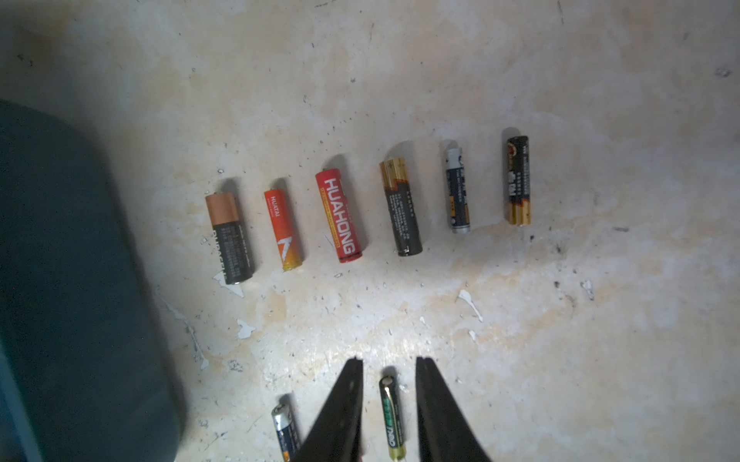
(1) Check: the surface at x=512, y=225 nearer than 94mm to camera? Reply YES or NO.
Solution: NO
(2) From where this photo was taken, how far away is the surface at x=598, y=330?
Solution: Close to 145mm.
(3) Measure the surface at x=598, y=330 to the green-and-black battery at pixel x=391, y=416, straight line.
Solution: Best guess: 126mm.
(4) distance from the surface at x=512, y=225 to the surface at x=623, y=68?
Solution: Around 93mm.
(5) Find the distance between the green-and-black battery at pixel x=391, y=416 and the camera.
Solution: I'd estimate 150mm.
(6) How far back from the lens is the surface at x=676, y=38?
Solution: 131mm.
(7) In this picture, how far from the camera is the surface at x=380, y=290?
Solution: The depth is 152mm.
